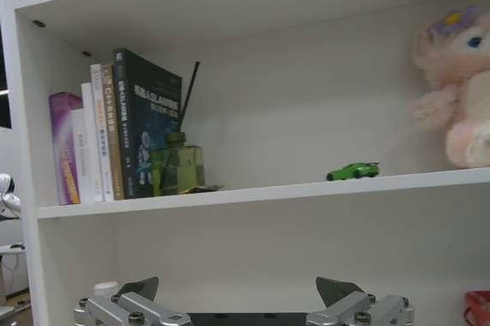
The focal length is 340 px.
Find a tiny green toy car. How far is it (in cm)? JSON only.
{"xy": [355, 171], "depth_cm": 49.5}
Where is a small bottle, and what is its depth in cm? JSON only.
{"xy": [178, 163], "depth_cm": 62.1}
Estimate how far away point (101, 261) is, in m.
0.73
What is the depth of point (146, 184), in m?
0.61
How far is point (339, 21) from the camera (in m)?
0.66
